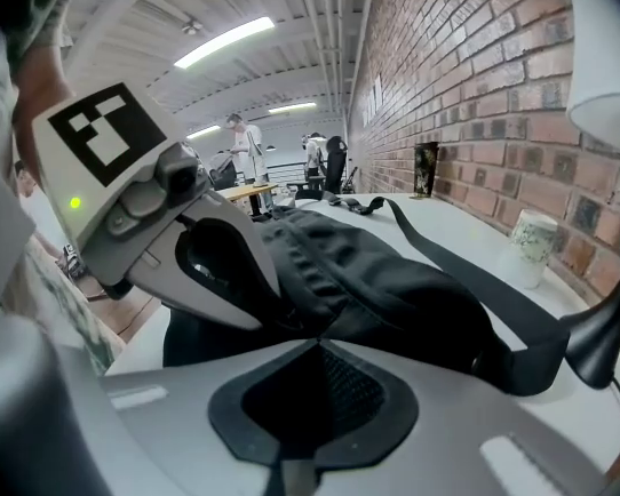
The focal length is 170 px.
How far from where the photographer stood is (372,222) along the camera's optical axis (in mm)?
355

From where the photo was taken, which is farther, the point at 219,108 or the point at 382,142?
the point at 219,108

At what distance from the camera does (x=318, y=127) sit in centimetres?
389.2

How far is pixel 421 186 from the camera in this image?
1.733ft

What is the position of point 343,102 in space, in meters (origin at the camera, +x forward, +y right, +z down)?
(3.468, 0.769, -3.569)

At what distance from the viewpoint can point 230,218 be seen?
131 mm

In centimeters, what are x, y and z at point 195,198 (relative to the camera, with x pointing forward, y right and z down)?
(11.4, -8.5, -3.7)

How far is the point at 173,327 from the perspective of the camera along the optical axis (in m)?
0.129

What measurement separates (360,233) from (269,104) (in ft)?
16.780

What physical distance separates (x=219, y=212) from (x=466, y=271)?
266 mm

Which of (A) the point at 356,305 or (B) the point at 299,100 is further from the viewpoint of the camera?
(B) the point at 299,100

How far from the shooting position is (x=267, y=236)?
0.686 feet

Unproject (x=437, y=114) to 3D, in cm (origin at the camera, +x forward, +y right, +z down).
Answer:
(43.7, 44.5, -48.5)

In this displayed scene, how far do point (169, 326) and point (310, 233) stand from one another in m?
0.173

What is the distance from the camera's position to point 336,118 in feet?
12.187

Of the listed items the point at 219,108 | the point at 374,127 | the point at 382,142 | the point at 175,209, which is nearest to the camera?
the point at 175,209

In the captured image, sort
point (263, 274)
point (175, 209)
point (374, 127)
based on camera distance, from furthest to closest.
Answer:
point (374, 127) → point (263, 274) → point (175, 209)

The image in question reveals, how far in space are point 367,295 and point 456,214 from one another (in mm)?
460

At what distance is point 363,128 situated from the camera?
85.25 inches

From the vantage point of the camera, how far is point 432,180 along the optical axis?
50.7 centimetres

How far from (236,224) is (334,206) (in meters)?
0.410

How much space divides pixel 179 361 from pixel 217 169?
3516mm

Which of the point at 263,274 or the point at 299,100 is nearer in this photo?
the point at 263,274
